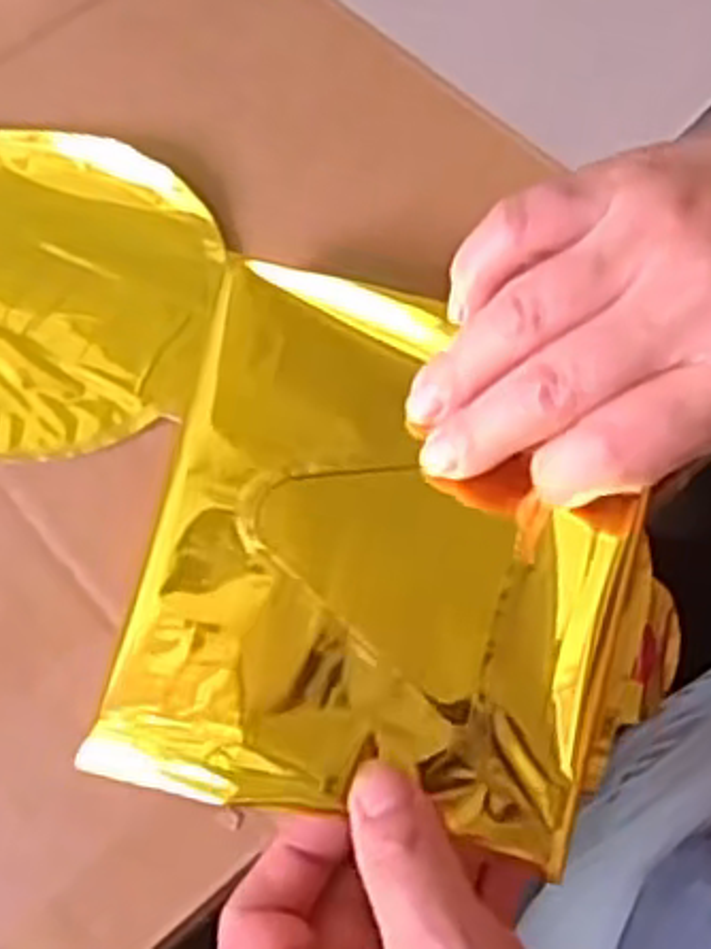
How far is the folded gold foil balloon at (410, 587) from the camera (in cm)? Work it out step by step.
Endpoints: (161, 510), (675, 666)
Actual span ≈ 14.5 cm
Span in the image = √((675 − 161)² + (666 − 510)²) = 537 px
Focal length ≈ 1280 px
Depth = focal length × actual span ÷ span in the image = 1280 × 14.5 ÷ 537 = 34.6 cm
